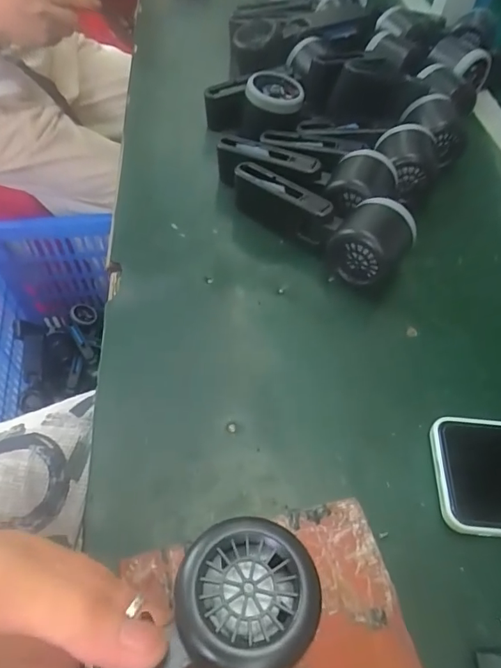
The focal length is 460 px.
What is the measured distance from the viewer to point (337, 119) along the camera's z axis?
46.5cm

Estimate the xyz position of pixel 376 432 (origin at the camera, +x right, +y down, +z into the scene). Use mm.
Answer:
(87, 68, 319)

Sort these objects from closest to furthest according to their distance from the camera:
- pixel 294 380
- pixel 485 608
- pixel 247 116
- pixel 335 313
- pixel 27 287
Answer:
pixel 485 608 < pixel 294 380 < pixel 335 313 < pixel 247 116 < pixel 27 287

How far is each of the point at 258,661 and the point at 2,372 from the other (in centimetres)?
91.0

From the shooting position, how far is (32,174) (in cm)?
80.9

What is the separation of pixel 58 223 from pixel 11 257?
13.8cm

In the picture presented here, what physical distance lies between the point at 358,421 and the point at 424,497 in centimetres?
6.3

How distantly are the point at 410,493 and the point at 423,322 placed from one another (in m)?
0.142

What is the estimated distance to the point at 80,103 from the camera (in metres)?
0.921

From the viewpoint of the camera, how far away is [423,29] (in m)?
0.594

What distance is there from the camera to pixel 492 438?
0.307m

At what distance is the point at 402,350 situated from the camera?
1.174ft

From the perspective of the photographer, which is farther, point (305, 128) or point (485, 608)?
point (305, 128)

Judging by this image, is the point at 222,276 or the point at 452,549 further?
the point at 222,276

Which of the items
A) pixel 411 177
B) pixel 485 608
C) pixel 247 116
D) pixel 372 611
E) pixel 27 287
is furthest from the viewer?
pixel 27 287

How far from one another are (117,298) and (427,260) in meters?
0.271

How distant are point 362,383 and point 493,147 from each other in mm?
320

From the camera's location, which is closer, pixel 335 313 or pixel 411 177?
pixel 335 313

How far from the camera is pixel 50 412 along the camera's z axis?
475 millimetres

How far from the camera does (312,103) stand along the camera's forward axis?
1.570 feet

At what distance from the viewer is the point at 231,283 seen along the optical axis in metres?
0.385

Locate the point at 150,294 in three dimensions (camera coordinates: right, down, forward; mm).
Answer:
(-80, -32, 371)

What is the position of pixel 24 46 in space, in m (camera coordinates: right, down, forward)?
(-0.314, -0.400, 0.642)
